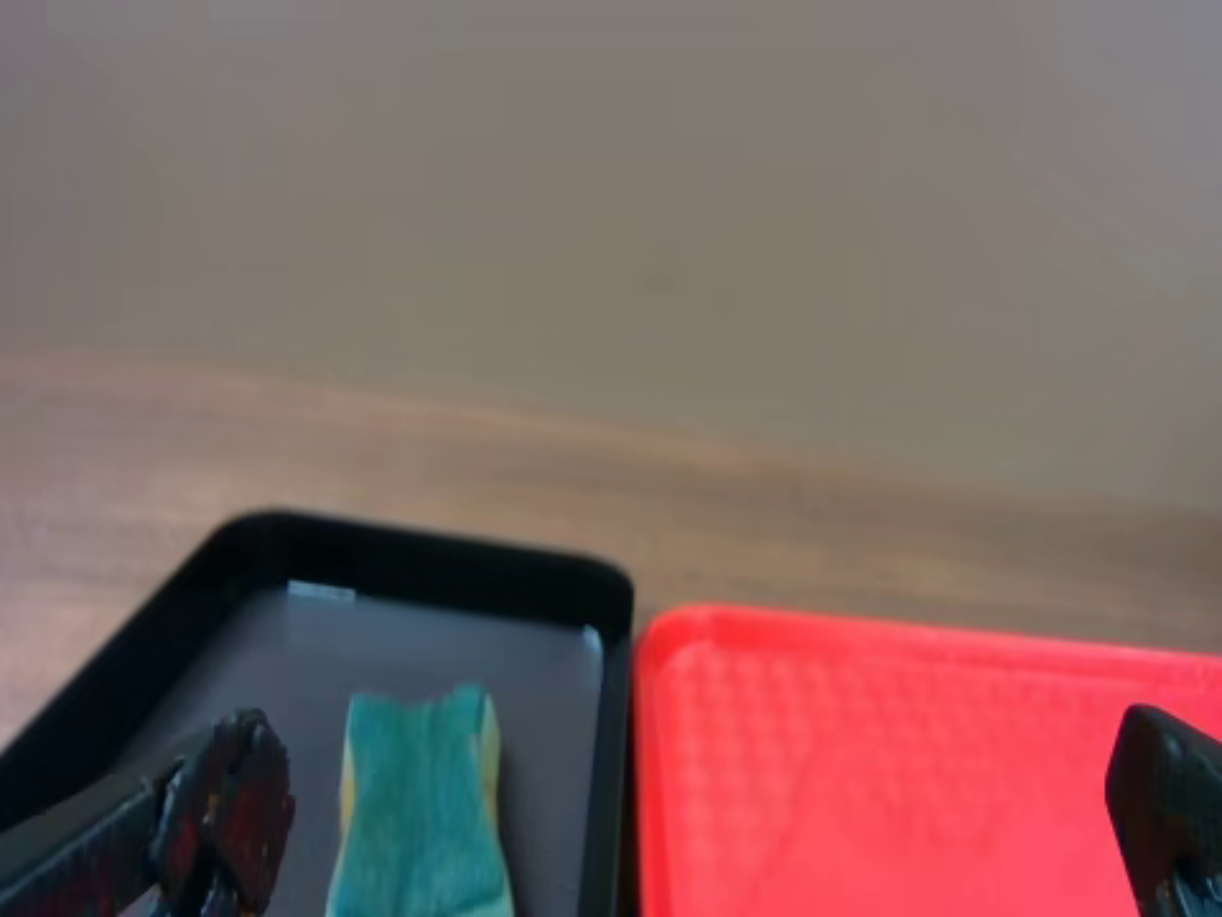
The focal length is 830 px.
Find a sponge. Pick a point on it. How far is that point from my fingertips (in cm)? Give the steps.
Where the fingertips would meet: at (691, 754), depth ~ 9.5 cm
Sponge: at (423, 862), depth ~ 25.1 cm
Ahead = object depth - fingertip depth = 25.1 - 9.5 = 15.6 cm
Right of the fingertips ~ -8.4 cm
Down from the fingertips ~ 8.9 cm
Straight-line distance = sqrt(ahead**2 + right**2 + down**2) = sqrt(15.6**2 + (-8.4)**2 + 8.9**2) = 19.8 cm
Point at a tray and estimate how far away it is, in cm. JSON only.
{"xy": [316, 610], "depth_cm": 38.5}
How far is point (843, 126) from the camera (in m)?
0.544
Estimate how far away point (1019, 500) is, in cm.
66.8
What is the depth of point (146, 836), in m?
0.072
